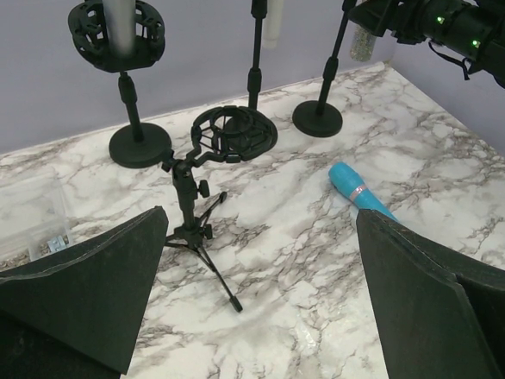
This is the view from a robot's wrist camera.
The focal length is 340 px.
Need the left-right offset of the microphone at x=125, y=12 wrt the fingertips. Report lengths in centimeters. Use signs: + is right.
-16.0
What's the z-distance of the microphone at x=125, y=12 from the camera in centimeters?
36.5
